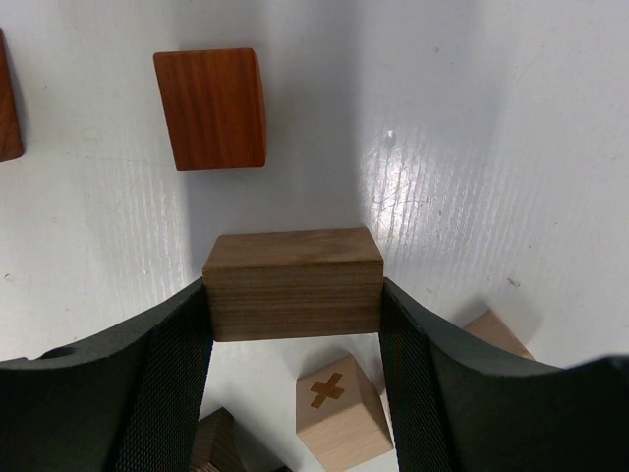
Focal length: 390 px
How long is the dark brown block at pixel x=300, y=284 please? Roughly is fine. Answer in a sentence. From one end to the other, the dark brown block at pixel x=300, y=284 is roughly 6 cm.
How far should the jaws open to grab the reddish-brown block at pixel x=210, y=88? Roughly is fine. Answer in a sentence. To grasp the reddish-brown block at pixel x=210, y=88, the gripper must open about 3 cm.
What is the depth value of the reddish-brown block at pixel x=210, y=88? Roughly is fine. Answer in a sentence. Along the camera's viewing axis, the reddish-brown block at pixel x=210, y=88 is 12 cm out.
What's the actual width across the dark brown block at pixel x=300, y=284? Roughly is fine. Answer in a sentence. The width across the dark brown block at pixel x=300, y=284 works out to 4 cm.
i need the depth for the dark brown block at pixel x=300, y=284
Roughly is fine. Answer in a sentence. The camera's distance to the dark brown block at pixel x=300, y=284 comes out to 13 cm.
